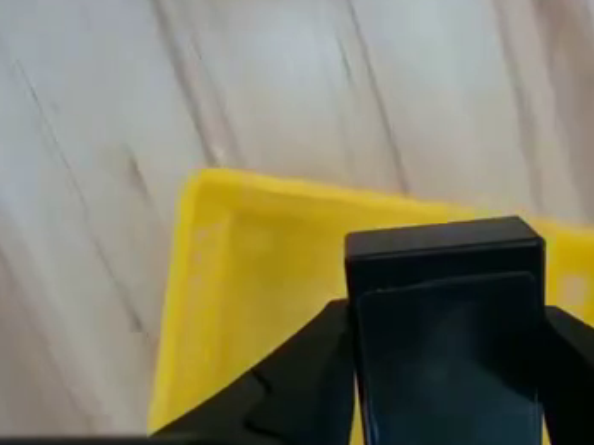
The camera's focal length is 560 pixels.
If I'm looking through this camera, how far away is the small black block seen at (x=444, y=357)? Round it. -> 9 centimeters.
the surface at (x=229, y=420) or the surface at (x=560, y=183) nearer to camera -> The surface at (x=229, y=420).
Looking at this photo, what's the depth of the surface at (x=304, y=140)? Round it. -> 22 centimeters.
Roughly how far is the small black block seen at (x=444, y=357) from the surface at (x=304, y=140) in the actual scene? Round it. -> 14 centimeters.
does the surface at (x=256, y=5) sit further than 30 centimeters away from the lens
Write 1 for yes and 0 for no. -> 0
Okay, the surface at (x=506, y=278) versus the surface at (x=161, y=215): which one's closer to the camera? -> The surface at (x=506, y=278).
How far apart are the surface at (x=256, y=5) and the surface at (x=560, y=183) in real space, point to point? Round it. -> 15 centimeters.
